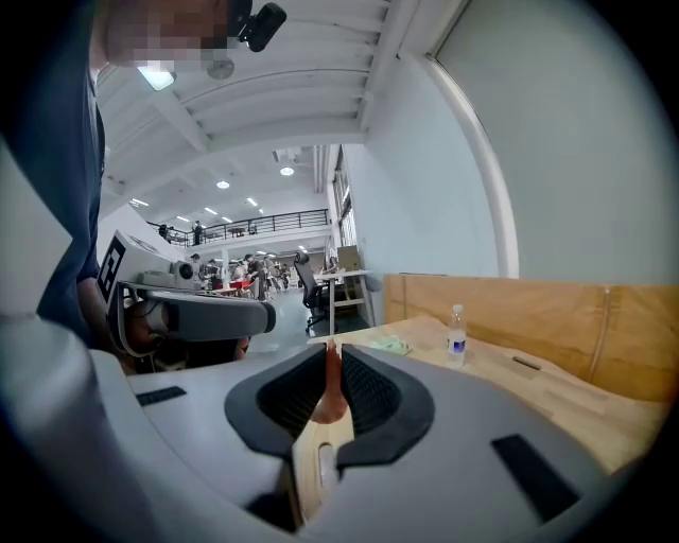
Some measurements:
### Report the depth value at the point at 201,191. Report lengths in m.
3.89

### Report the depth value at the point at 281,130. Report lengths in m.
1.50

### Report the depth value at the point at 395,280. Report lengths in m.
1.49

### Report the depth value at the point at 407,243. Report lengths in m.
1.32

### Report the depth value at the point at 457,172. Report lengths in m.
0.67

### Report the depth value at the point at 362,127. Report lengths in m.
1.60

